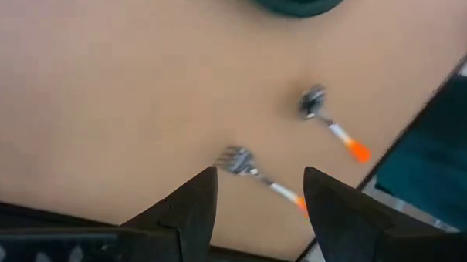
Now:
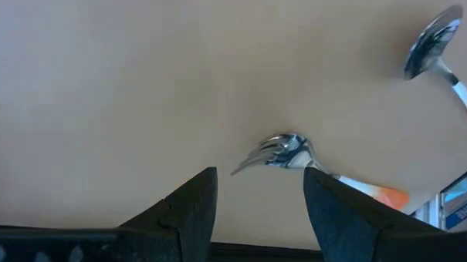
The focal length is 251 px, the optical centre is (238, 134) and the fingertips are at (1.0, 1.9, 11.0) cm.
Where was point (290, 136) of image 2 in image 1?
[239, 149]
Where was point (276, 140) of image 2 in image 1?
[231, 151]
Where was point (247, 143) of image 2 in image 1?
[210, 152]
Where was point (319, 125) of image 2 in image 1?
[255, 143]
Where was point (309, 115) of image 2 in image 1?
[249, 136]
